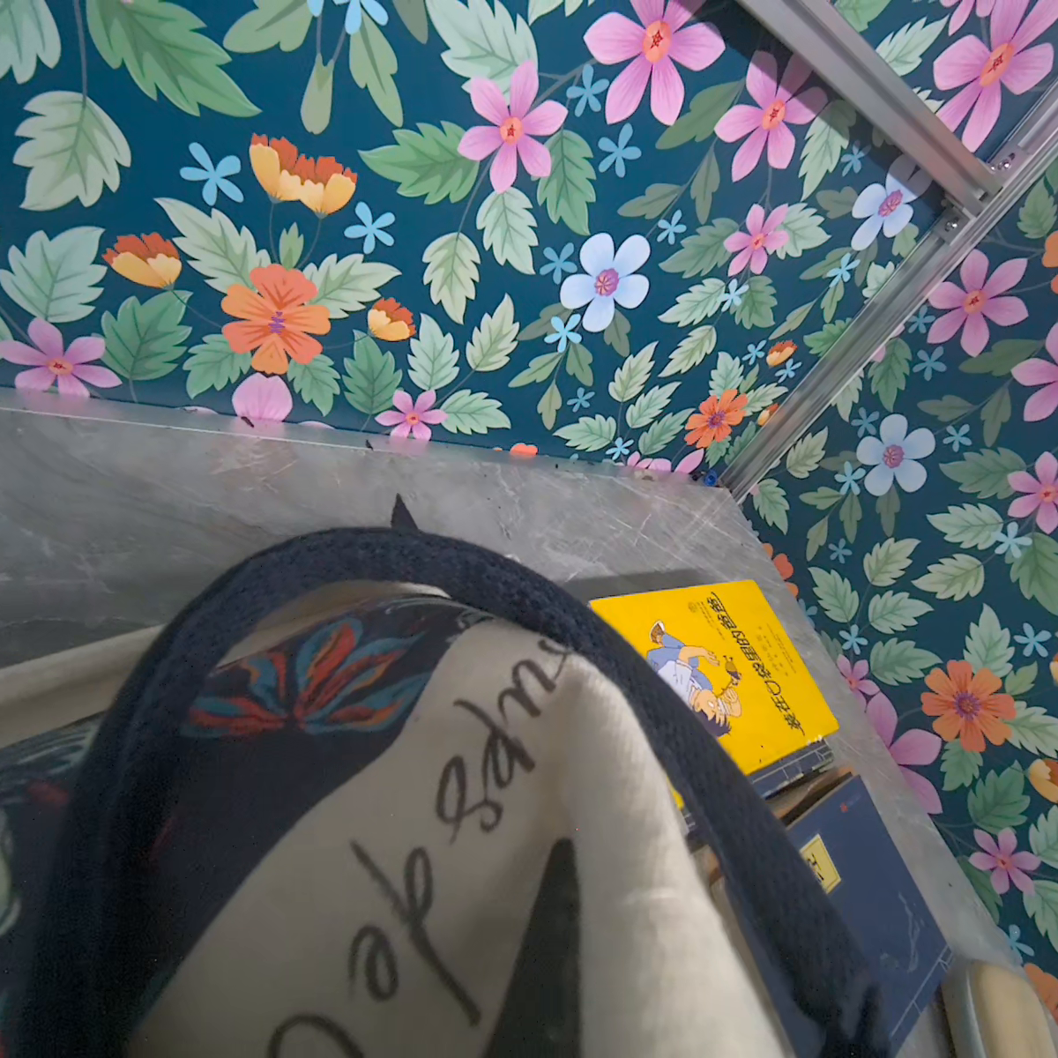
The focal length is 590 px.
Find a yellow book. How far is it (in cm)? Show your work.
Position in the image: (709, 637)
Edge pixels: (669, 590), (810, 744)
Apparent span = sqrt((810 - 669)^2 + (744 - 590)^2) = 209 px
Physical span: about 16.0 cm
Depth = focal length * physical span / apparent span = 590 * 16.0 / 209 = 45.2 cm
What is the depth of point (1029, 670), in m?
0.569
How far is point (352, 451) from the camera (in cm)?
49.4
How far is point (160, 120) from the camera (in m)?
0.329
